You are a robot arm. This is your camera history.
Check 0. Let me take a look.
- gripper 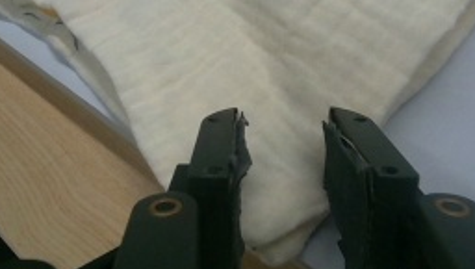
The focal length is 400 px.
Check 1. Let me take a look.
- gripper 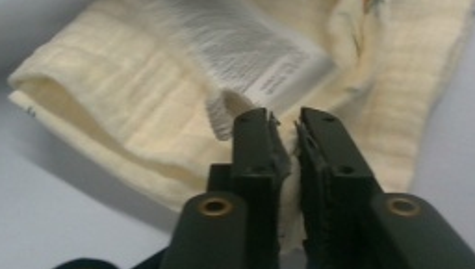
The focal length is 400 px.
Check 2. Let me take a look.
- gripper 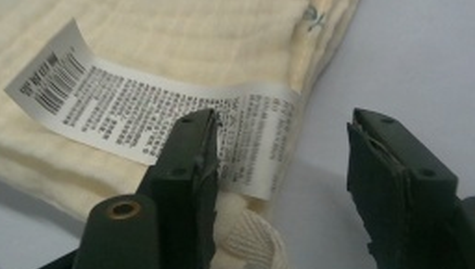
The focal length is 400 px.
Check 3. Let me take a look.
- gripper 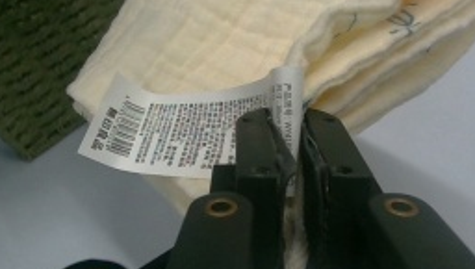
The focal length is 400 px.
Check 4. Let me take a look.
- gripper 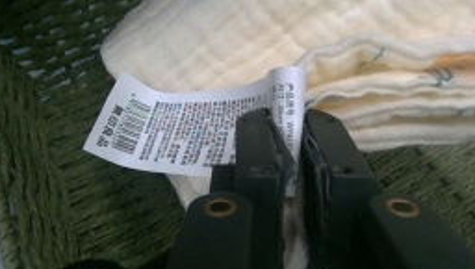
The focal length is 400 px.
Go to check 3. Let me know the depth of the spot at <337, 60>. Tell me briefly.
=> About 10.6 centimetres.
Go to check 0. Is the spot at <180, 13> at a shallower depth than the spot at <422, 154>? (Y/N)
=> N
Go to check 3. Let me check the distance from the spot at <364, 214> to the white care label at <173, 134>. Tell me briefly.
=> Just about 8.0 centimetres.
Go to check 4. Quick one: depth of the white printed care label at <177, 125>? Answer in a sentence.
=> It's roughly 15.4 centimetres from the lens.
